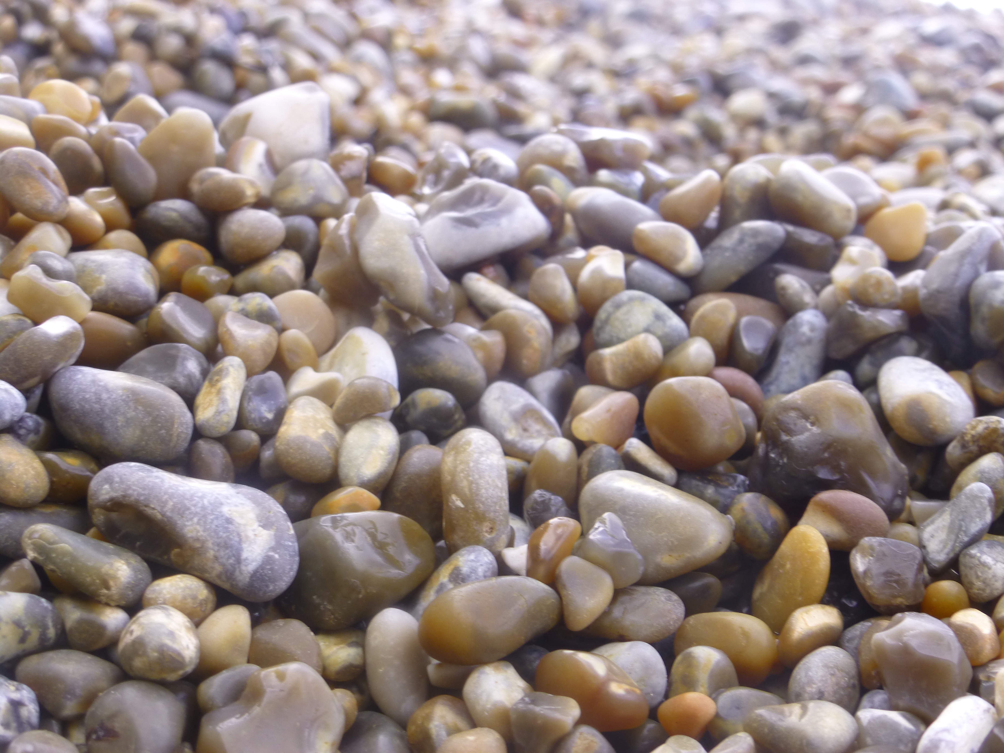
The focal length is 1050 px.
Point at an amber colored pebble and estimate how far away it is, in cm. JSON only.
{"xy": [791, 576], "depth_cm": 21.5}
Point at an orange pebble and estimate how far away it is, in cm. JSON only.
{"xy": [345, 502], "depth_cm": 22.0}
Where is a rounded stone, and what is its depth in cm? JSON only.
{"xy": [120, 415], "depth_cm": 21.3}
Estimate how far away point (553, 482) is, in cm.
23.3
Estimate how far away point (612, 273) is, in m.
0.274
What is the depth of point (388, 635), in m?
0.201
